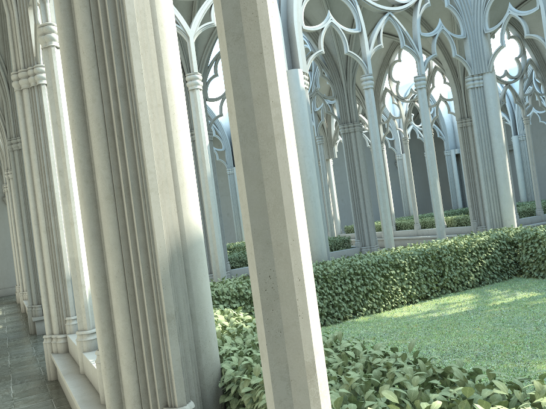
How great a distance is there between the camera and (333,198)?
24497 millimetres

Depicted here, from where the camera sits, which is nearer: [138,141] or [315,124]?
[138,141]

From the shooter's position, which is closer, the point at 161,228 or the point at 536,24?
the point at 161,228

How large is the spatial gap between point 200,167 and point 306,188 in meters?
1.75

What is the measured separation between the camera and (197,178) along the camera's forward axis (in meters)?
12.9

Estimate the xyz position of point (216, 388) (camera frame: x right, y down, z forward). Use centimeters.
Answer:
(-33, 106, 308)

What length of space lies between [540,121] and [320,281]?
67.8 ft

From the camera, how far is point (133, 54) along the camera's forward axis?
2805 mm

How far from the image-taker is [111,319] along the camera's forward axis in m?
2.92

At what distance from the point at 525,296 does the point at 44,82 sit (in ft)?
24.1

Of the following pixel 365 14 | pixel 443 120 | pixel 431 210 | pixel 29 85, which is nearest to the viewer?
pixel 29 85

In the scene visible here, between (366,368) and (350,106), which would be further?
(350,106)

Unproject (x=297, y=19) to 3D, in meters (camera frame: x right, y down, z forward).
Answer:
(0.41, -3.09, 8.97)

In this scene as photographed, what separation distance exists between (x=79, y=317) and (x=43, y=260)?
176 centimetres

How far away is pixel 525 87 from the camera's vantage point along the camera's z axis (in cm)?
2478

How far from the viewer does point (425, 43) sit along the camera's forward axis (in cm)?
1746

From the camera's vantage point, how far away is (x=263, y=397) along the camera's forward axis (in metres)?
2.49

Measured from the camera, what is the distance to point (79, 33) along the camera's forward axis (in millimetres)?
2918

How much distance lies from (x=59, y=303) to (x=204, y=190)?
259 centimetres

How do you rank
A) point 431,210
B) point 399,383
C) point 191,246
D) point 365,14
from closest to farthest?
point 399,383
point 191,246
point 365,14
point 431,210

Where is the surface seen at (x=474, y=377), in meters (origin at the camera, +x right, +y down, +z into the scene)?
(0.91, 0.79, 2.41)

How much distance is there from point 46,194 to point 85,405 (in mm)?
3345

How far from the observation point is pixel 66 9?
9.68 feet
